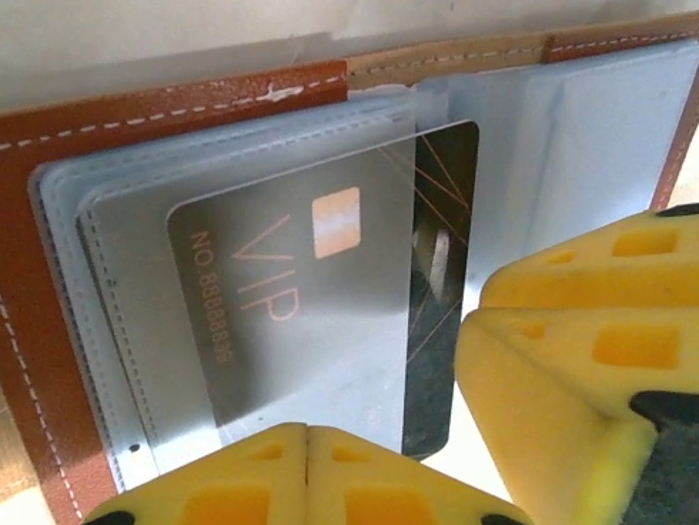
quick q: the surface at (184, 227) under 4 cm from the cam? True or false?
False.
quick q: the surface at (574, 149) under 30 cm from the cam? True or false?
True.
quick q: the surface at (481, 340) under 6 cm from the cam? True or false?
False.
quick q: the surface at (631, 110) under 30 cm from the cam? True or false?
True.
quick q: the surface at (321, 482) under 4 cm from the cam? True or false?
False.
